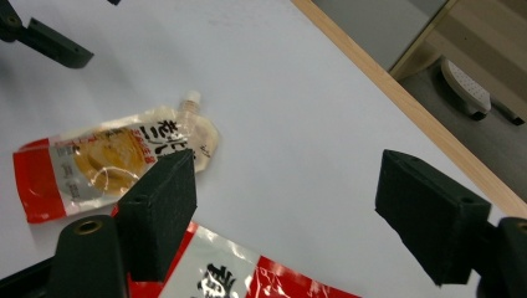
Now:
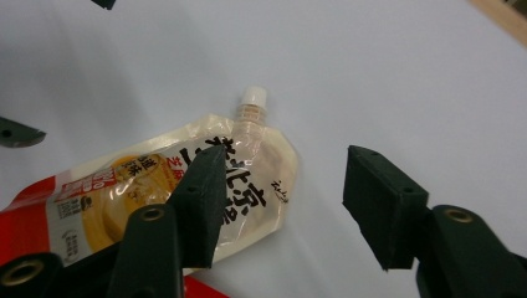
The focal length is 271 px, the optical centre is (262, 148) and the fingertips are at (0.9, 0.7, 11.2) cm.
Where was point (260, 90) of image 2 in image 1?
[196, 93]
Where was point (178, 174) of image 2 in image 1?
[138, 139]
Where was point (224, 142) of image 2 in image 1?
[170, 123]
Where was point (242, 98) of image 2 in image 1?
[184, 97]
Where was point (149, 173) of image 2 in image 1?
[119, 136]
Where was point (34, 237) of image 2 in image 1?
[41, 166]
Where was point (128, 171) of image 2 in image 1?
[104, 134]
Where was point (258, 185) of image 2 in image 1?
[192, 148]
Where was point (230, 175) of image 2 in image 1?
[173, 143]
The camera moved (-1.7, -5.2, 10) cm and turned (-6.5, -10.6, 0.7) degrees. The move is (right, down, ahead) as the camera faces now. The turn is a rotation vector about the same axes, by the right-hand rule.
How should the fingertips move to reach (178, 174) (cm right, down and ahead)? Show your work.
In image 1: (138, 139)
Lens distortion: small
With the camera's turn undone = (138, 139) rotated by (6.5, 10.6, -0.7) degrees = (193, 111)
Disparity in y = 111 - 174 = -63 px
Pixels from centre = 111 - 148 = -37 px
Depth = (focal length * move down - pixels from centre * move ahead) / disparity = (271 * (-5.2) - (-37) * 10) / (-63) = (-1409.2 - (-370)) / (-63) = -1039.2 / (-63) = 16.5 cm
Right of the camera = (x - centre x) * depth / focal length = (178 - 262) * 16.5 / 271 = -5.1 cm
Down from the camera = (y - centre y) * depth / focal length = (174 - 148) * 16.5 / 271 = 1.6 cm
From the fingertips = (right, down, depth) - fingertips = (-5.1, 1.6, 16.5) - (0.9, 0.7, 11.2) = (-6.0, 0.9, 5.3) cm
Between the fingers? no
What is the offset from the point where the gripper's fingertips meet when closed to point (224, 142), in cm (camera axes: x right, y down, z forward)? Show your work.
In image 1: (170, 123)
Lens distortion: small
With the camera's turn undone = (170, 123) rotated by (6.5, 10.6, -0.7) degrees = (222, 94)
Disparity in y = 94 - 142 = -48 px
Pixels from centre = 94 - 148 = -54 px
Depth = (focal length * move down - pixels from centre * move ahead) / disparity = (271 * (-5.2) - (-54) * 10) / (-48) = (-1409.2 - (-540)) / (-48) = -869.2 / (-48) = 18.1 cm
Right of the camera = (x - centre x) * depth / focal length = (224 - 262) * 18.1 / 271 = -2.5 cm
Down from the camera = (y - centre y) * depth / focal length = (142 - 148) * 18.1 / 271 = -0.4 cm
From the fingertips = (right, down, depth) - fingertips = (-2.5, -0.4, 18.1) - (0.9, 0.7, 11.2) = (-3.4, -1.1, 6.9) cm
Between the fingers? no
